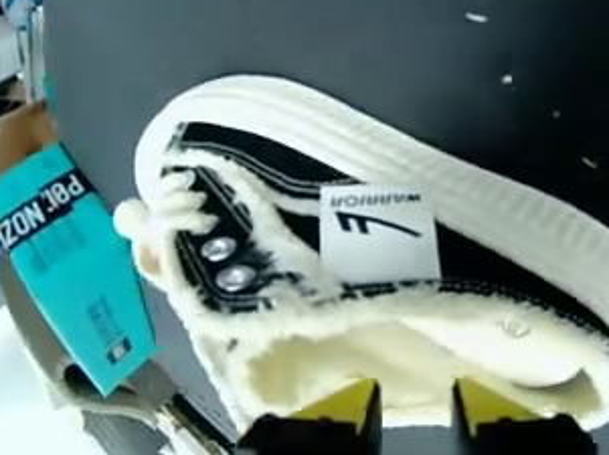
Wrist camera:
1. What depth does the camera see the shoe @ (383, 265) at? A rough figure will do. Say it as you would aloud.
twelve centimetres
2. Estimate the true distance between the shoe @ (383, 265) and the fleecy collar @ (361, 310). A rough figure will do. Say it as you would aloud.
two centimetres
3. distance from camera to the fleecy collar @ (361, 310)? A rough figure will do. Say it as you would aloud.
eleven centimetres
